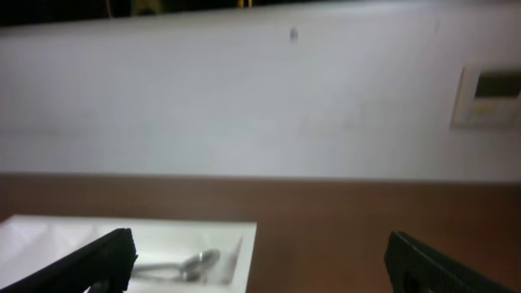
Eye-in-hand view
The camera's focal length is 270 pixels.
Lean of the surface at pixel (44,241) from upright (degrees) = 30
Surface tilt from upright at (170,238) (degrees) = 8
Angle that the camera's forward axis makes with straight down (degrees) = 69
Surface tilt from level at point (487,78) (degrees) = 89
